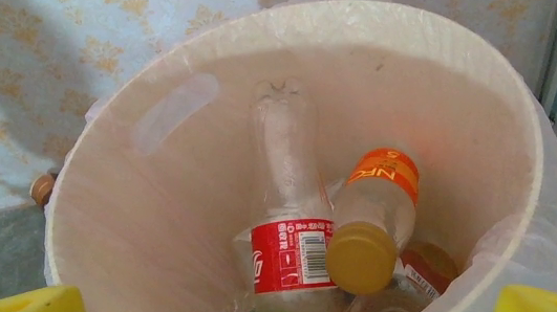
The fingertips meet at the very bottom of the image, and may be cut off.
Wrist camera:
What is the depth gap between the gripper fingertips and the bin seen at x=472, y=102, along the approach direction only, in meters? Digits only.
0.172

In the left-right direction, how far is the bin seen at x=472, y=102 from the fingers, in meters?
0.114 to the right

